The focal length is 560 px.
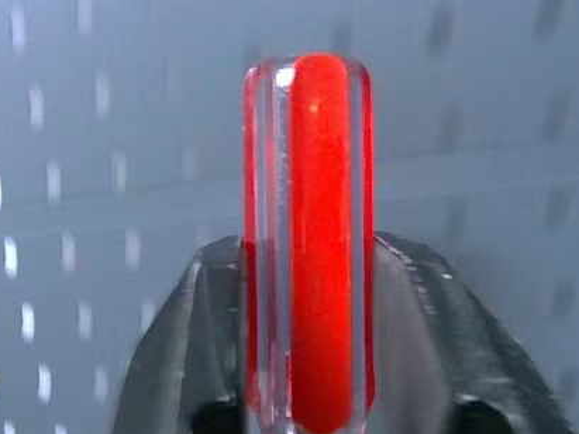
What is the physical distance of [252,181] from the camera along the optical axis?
9.9 centimetres

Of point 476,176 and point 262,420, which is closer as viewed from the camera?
point 262,420

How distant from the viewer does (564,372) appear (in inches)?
5.84

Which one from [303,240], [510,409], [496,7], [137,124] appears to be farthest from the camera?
[137,124]

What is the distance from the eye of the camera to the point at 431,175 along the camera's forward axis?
0.145 metres

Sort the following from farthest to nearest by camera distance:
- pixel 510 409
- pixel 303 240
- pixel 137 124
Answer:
pixel 137 124 → pixel 303 240 → pixel 510 409

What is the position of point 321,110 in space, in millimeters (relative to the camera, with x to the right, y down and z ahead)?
(5, -17, 91)

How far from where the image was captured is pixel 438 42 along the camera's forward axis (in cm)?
13.6

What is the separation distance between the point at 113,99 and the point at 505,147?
0.344 feet

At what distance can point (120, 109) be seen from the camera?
0.505ft

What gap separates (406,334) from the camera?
0.081 m

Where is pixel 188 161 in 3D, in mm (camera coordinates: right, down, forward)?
(-28, -15, 153)

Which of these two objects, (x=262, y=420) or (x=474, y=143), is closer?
(x=262, y=420)

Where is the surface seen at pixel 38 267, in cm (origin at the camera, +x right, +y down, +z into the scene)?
(-7.6, 1.5, 16.6)

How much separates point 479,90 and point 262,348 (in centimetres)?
8.4

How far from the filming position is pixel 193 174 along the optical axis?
153 mm

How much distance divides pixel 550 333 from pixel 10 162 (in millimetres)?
158

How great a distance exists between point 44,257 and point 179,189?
4.9cm

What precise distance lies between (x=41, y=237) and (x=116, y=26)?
66 millimetres

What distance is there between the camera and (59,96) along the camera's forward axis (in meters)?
0.156

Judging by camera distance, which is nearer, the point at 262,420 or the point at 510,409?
the point at 510,409

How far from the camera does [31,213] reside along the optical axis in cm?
16.4
